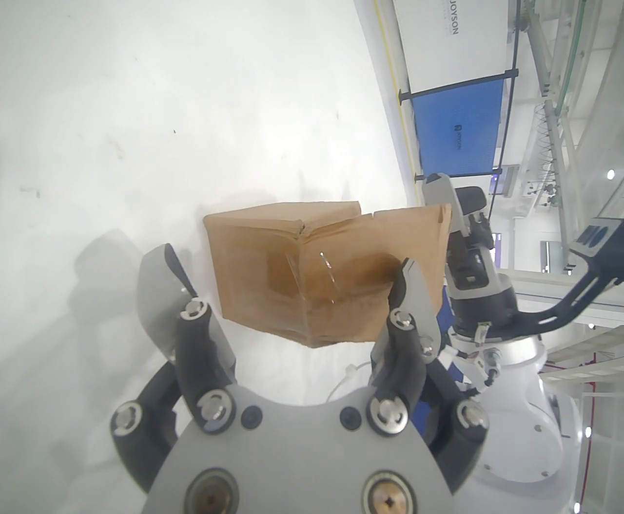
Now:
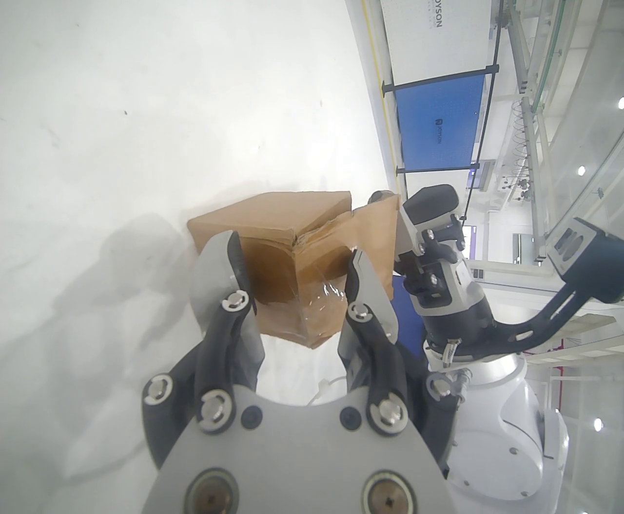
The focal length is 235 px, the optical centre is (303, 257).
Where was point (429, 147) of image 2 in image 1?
[449, 153]
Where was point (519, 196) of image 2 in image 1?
[546, 202]
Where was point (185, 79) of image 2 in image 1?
[218, 99]
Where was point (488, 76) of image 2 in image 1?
[508, 80]
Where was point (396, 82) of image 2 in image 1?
[413, 90]
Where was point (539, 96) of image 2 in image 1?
[563, 98]
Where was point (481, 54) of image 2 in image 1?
[500, 59]
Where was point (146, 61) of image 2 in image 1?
[186, 85]
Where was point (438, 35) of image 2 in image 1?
[454, 41]
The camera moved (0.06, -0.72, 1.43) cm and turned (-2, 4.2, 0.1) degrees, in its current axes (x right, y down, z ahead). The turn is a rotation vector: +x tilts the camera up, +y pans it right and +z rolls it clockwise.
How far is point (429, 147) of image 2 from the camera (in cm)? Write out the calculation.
Match in image 1: (449, 153)
Lens distortion: small
Corrected for the turn = (449, 153) rotated by (2, -4.2, -0.1) degrees = (428, 147)
Disparity in x = 428 - 429 = -1 px, too small to triangulate
Depth: about 338.7 cm
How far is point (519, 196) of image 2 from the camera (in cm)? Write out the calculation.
Match in image 1: (546, 202)
Lens distortion: too large to triangulate
Depth: about 575.3 cm
